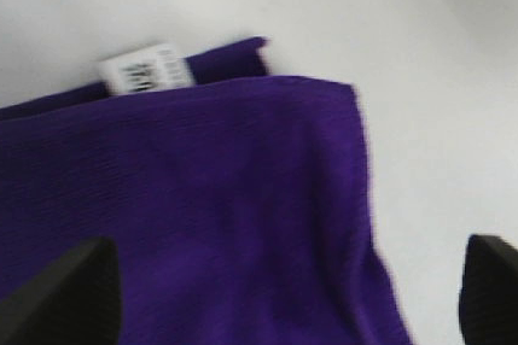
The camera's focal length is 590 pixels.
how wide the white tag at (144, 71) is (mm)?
15
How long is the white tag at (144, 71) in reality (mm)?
30
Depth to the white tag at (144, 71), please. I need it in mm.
206
